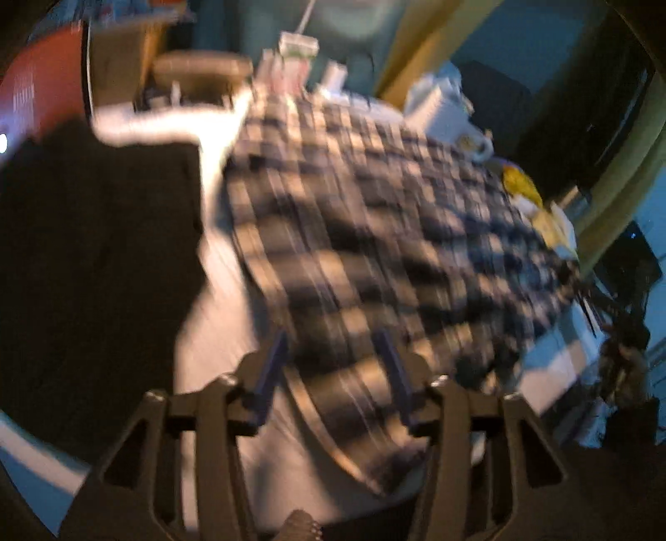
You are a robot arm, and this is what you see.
[request] what is distance of pixel 390,323 to the camera
(1) 4.4 cm
(2) 2.3 cm
(3) 16.0 cm
(4) 8.4 cm
[reply] 3
[request] Tell me the distance from the camera to pixel 423,183.
(1) 16.4 cm
(2) 51.1 cm
(3) 9.3 cm
(4) 29.0 cm
[reply] 4
[request] What depth would a depth sensor at the camera report for pixel 301,192?
(1) 5.2 cm
(2) 2.6 cm
(3) 19.7 cm
(4) 10.1 cm
[reply] 3
[request] please estimate depth for pixel 448,357
(1) 10.6 cm
(2) 15.9 cm
[reply] 2
[request] Could you check if pixel 141,196 is closer to the camera than 30 cm?
(1) Yes
(2) No
[reply] 1
[request] At what distance from the camera does pixel 228,324 appear?
(1) 6.3 cm
(2) 9.5 cm
(3) 14.1 cm
(4) 21.0 cm
[reply] 3
[request] How far is pixel 359,414 from where the picture was taken?
(1) 11.8 cm
(2) 25.1 cm
(3) 5.6 cm
(4) 2.6 cm
[reply] 1
